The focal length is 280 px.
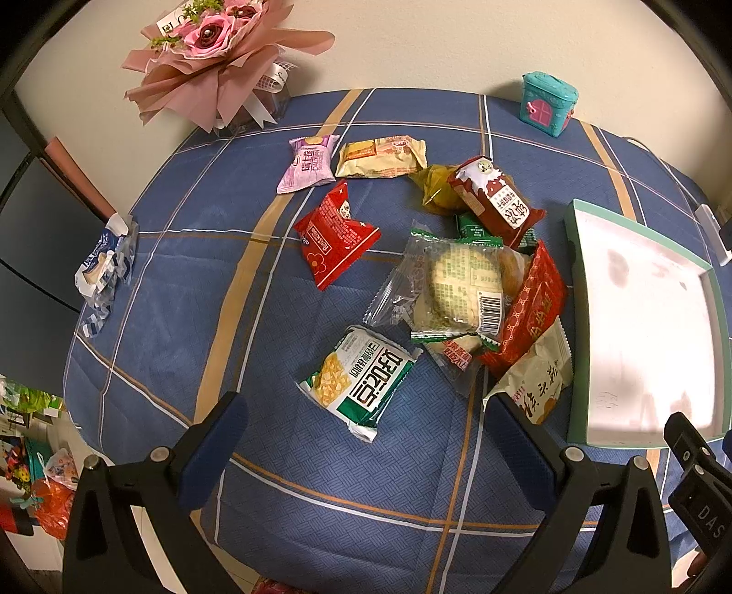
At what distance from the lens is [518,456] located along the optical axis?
0.07 m

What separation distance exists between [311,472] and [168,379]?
180mm

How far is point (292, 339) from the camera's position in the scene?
0.23m

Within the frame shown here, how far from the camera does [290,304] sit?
0.24 m

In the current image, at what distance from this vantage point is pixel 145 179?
1.410 ft

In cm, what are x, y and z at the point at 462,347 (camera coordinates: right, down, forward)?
(6.5, 2.3, 17.8)

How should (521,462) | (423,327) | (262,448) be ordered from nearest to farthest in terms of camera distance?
(521,462) → (423,327) → (262,448)

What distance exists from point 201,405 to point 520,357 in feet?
0.89

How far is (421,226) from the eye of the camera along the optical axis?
0.25m

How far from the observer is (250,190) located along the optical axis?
32.2cm

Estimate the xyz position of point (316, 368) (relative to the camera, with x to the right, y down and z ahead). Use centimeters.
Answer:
(-3.8, 4.3, 21.8)

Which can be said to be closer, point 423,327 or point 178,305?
point 423,327

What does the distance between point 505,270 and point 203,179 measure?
45.2 centimetres

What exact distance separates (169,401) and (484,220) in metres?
0.34

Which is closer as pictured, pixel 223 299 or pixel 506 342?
pixel 506 342

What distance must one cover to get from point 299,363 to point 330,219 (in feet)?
0.39

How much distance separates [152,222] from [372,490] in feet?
1.62

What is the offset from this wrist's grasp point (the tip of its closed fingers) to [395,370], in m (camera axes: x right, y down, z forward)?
(0.021, 0.003, 0.054)

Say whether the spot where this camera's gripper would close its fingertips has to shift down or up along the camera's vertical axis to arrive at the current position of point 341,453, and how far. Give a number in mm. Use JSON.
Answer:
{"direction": "down", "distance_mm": 69}

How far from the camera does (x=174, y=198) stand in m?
0.37

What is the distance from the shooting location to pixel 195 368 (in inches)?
9.30

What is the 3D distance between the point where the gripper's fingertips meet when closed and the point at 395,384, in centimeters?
5.8

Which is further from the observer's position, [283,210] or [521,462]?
[283,210]

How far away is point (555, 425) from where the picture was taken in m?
0.17

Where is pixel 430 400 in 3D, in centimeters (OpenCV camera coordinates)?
(4.8, 6.3, 19.5)

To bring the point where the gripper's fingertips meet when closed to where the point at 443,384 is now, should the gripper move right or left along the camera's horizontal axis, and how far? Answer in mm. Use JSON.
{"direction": "right", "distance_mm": 58}

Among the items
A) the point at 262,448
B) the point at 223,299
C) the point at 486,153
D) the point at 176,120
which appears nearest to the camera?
the point at 262,448
